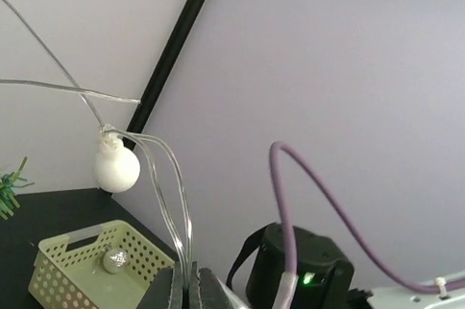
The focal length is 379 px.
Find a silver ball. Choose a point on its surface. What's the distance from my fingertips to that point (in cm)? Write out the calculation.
Where the fingertips would meet: pixel (186, 286), depth ~ 9.6 cm
Silver ball: pixel (113, 258), depth ~ 68.3 cm
Ahead = object depth - fingertip depth = 68.3 - 9.6 = 58.7 cm
Right of the fingertips ~ -12.8 cm
Down from the fingertips ~ 15.2 cm
Straight-line distance = sqrt(ahead**2 + right**2 + down**2) = sqrt(58.7**2 + (-12.8)**2 + 15.2**2) = 62.0 cm
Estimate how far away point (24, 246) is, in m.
0.659
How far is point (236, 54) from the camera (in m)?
0.872
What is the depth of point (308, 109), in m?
0.785
